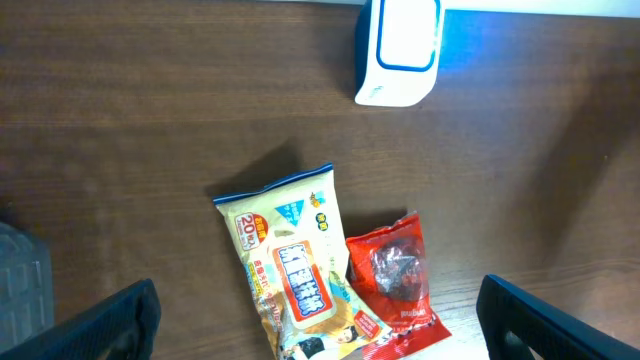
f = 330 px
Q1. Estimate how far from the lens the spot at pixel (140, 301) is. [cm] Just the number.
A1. 8.6

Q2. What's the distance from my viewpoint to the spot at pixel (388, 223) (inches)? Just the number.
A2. 16.7

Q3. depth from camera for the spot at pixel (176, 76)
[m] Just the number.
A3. 0.377

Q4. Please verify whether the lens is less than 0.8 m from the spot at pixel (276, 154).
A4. yes

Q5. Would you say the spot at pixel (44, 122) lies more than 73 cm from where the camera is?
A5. no

